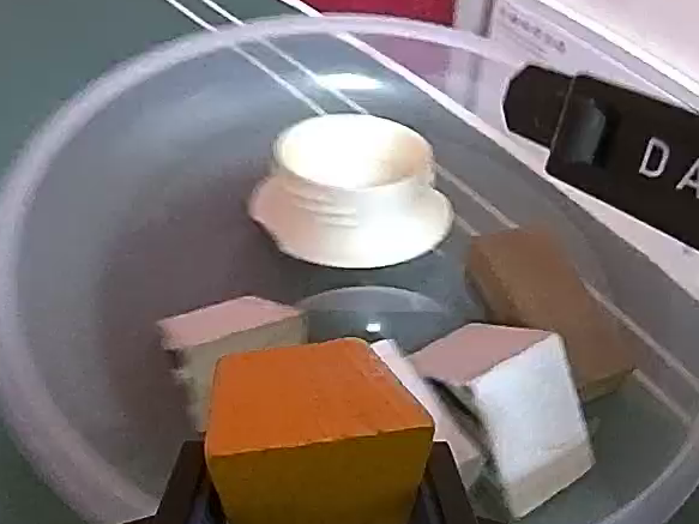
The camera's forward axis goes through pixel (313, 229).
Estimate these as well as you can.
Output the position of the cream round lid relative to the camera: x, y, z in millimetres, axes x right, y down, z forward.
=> (8, -22, 220)
